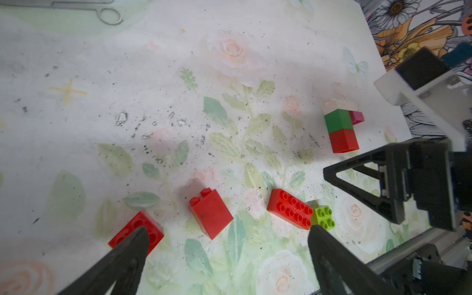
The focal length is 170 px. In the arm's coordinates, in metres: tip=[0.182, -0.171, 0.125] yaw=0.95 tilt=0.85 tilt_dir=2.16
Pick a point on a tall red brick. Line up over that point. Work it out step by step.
Tall red brick: pixel (210, 216)
Spot straight below the gripper: (199, 219)
Offset right in the image ≈ 0.012 m
Offset up in the image ≈ 0.002 m
Image right, in the arm's axes = (cos(yaw), sin(yaw)) = (cos(0.95), sin(0.95)) = (0.582, 0.813)
Image up, in the arm's axes = (-sin(yaw), cos(yaw)) = (-0.813, 0.582)
Move = offset right · image right + offset up · image up = 0.012 · (0.582, 0.813) + 0.002 · (-0.813, 0.582) = (0.005, 0.011) m
New position = tip + move = (0.182, -0.171) + (0.005, 0.011) = (0.187, -0.160) m
Length of the move = √(0.005² + 0.011²) = 0.012 m
Already lined up (within 0.02 m)? 0.012 < 0.02, so yes
